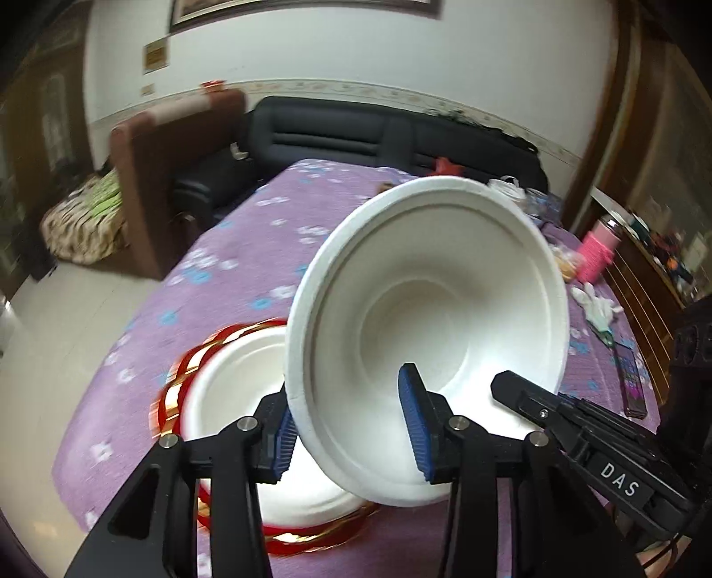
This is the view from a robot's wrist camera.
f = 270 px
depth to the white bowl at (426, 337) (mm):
151
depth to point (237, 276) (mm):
338
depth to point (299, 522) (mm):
116
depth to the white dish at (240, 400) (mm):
163
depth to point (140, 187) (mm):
861
